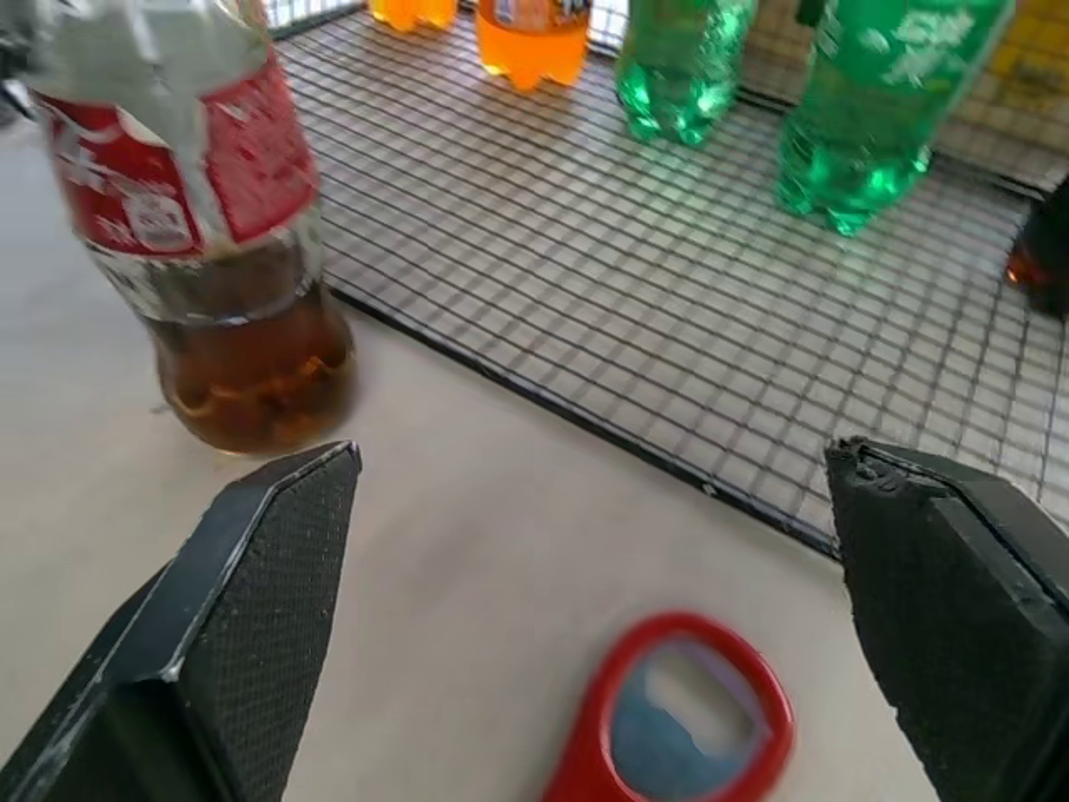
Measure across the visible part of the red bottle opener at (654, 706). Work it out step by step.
Real size ≈ 5.1 cm
Endpoints: (580, 706), (790, 706)
Apparent size = 790 − 580 = 210 px
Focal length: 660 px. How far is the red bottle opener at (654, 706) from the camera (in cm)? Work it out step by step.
Depth = focal length × real size ÷ apparent size = 660 × 5.1 ÷ 210 = 16.0 cm
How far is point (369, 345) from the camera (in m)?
0.23
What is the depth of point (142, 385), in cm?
21.6
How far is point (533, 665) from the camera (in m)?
0.16
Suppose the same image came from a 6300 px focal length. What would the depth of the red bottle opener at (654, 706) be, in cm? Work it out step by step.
Depth = focal length × real size ÷ apparent size = 6300 × 5.1 ÷ 210 = 153.0 cm
